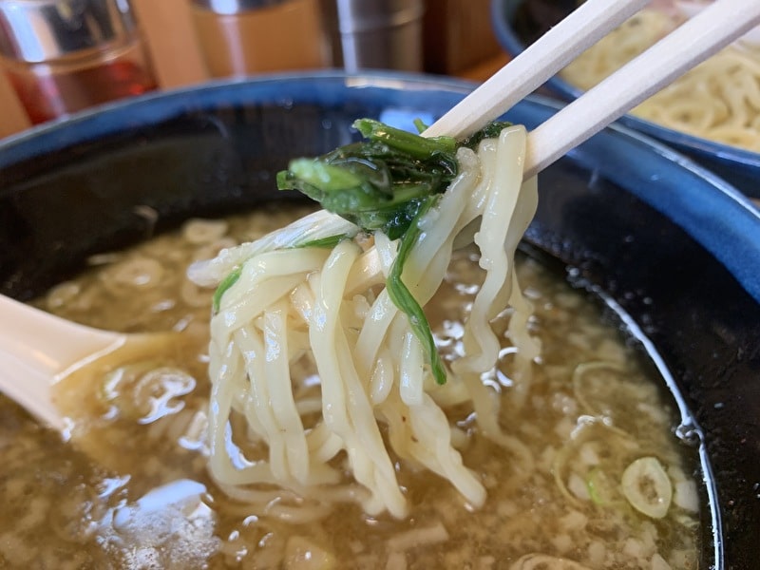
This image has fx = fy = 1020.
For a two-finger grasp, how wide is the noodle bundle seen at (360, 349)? 3.2 in
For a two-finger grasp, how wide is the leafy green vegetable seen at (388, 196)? 1.8 in
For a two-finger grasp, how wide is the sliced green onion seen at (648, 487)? 0.5 in
